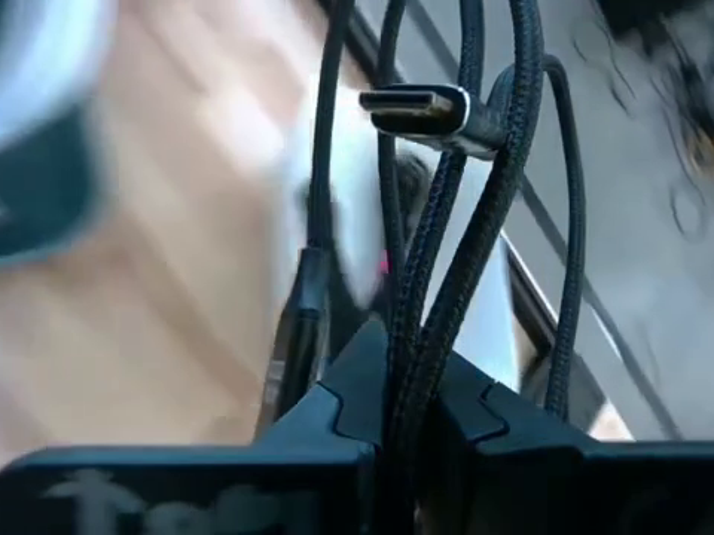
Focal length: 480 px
From the look of it, the metal plug seen at (x=420, y=107) is 7 centimeters from the camera.
Pixel (x=39, y=48) lies at roughly 19 centimeters from the camera.
The distance of the metal plug seen at (x=420, y=107) from pixel (x=214, y=185) is about 27 centimeters.
In camera coordinates, pixel (x=631, y=46) has a depth of 251 centimeters.
Between pixel (x=214, y=185) and pixel (x=665, y=409), the nearer to the camera turns out to be pixel (x=214, y=185).
